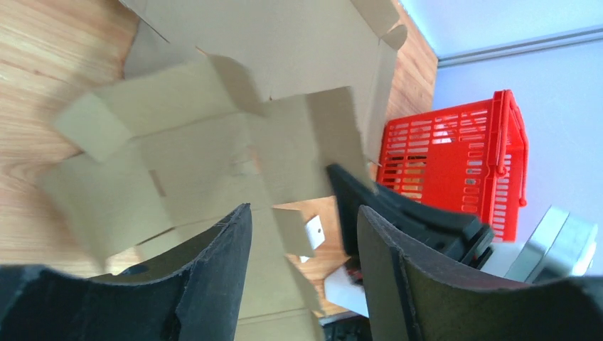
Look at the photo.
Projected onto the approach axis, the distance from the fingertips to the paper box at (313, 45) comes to 0.389 m.
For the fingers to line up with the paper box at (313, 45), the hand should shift 0.010 m to the right.
